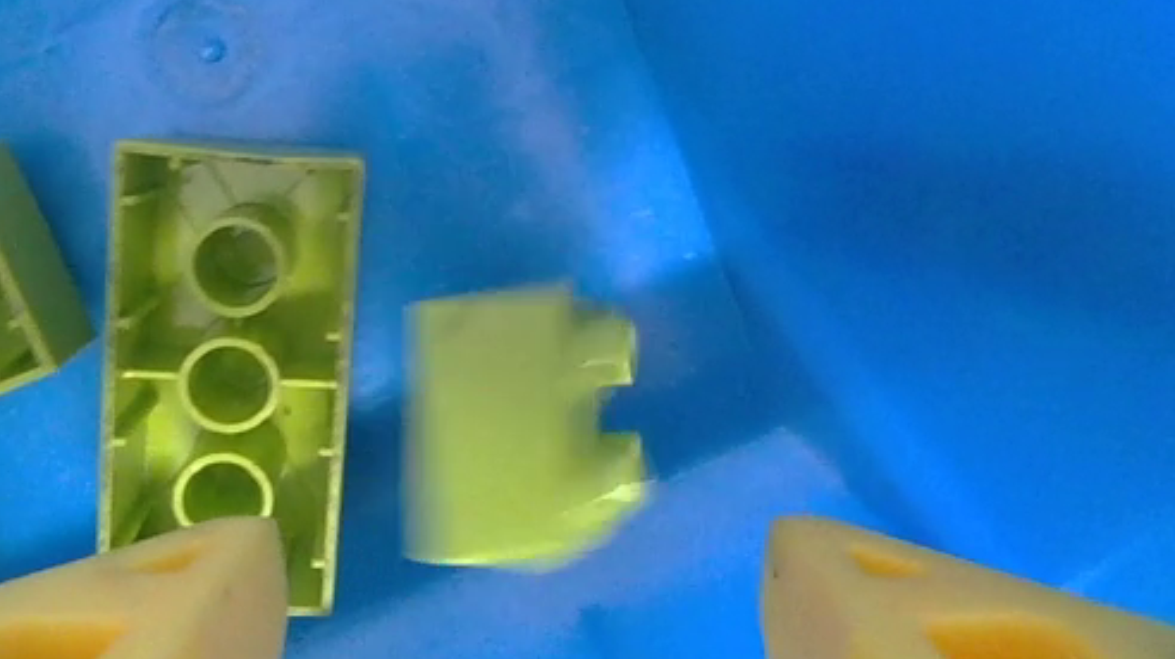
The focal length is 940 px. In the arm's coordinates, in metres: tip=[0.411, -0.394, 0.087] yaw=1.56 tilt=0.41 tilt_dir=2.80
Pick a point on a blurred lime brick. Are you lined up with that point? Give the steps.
Blurred lime brick: pixel (507, 430)
Spot straight below the gripper: (491, 473)
Offset right in the picture: about 0.002 m
Offset up in the picture: about 0.006 m
Picture right, in the arm's axes = (cos(yaw), sin(yaw)) = (cos(1.56), sin(1.56)) = (0.011, 1.000)
Picture up, in the arm's axes = (-sin(yaw), cos(yaw)) = (-1.000, 0.011)
Move = offset right * picture right + offset up * picture up = 0.002 * (0.011, 1.000) + 0.006 * (-1.000, 0.011) = (-0.006, 0.002) m
New position = tip + move = (0.411, -0.394) + (-0.006, 0.002) = (0.405, -0.392) m
Distance to move = sqrt((-0.006)^2 + 0.002^2) = 0.006 m
Lined up (within 0.02 m)? 0.006 < 0.02, so yes
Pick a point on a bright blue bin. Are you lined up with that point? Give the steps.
Bright blue bin: pixel (880, 1)
Spot straight below the gripper: (491, 473)
Offset right in the picture: about 0.028 m
Offset up in the picture: about 0.054 m
Picture right, in the arm's axes = (cos(yaw), sin(yaw)) = (cos(1.56), sin(1.56)) = (0.011, 1.000)
Picture up, in the arm's axes = (-sin(yaw), cos(yaw)) = (-1.000, 0.011)
Move = offset right * picture right + offset up * picture up = 0.028 * (0.011, 1.000) + 0.054 * (-1.000, 0.011) = (-0.054, 0.029) m
New position = tip + move = (0.411, -0.394) + (-0.054, 0.029) = (0.357, -0.365) m
Distance to move = sqrt((-0.054)^2 + 0.029^2) = 0.061 m
Lined up (within 0.02 m)? 0.061 >= 0.02, so no
